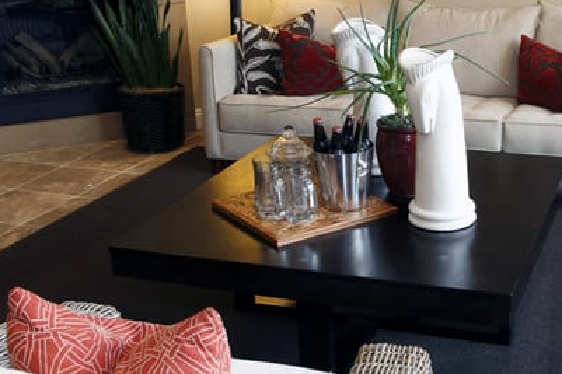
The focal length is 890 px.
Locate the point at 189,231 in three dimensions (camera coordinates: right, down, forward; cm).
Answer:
(-27, 13, 274)

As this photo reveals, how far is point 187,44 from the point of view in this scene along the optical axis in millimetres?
5587

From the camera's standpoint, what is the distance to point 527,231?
2.56 meters

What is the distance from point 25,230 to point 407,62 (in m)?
2.38

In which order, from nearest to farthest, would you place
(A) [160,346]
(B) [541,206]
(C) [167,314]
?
1. (A) [160,346]
2. (B) [541,206]
3. (C) [167,314]

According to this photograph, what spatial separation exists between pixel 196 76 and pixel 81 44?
70cm

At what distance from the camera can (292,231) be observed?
2.60m

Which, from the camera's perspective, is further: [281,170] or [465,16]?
[465,16]

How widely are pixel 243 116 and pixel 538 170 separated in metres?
1.91

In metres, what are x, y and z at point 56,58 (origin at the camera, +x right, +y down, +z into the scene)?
(-1.33, -0.77, 5.55)

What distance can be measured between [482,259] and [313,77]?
237cm

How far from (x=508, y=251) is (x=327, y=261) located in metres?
0.50

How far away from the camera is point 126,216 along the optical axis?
14.0 feet

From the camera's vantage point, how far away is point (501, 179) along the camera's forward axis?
303 cm

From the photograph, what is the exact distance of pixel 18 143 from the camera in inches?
213

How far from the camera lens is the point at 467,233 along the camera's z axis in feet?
8.43

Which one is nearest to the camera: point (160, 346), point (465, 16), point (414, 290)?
point (160, 346)

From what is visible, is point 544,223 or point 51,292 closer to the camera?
point 544,223

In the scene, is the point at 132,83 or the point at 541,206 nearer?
the point at 541,206

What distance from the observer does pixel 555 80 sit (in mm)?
4082

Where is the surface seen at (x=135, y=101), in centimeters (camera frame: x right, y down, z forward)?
(-81, -48, 514)

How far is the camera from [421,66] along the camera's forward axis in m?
2.36

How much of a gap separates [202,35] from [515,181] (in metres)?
3.06
